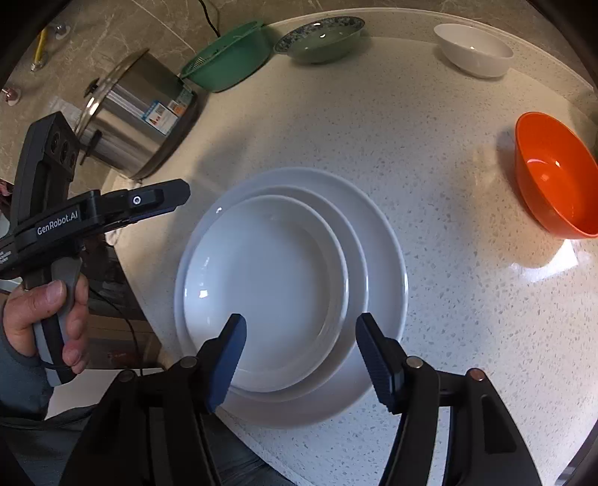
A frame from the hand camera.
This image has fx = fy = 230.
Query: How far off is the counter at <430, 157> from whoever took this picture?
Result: Approx. 6.4 inches
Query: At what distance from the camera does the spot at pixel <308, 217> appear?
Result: Approx. 7.0 inches
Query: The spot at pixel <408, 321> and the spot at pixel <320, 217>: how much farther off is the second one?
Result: Approx. 0.9 inches
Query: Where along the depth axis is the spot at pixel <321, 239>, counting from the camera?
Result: Approx. 6.8 inches
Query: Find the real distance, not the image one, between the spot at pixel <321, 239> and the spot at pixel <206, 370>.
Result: Approx. 5.0 inches
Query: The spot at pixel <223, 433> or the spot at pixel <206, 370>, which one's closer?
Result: The spot at pixel <206, 370>
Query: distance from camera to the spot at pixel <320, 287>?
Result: Approx. 6.9 inches
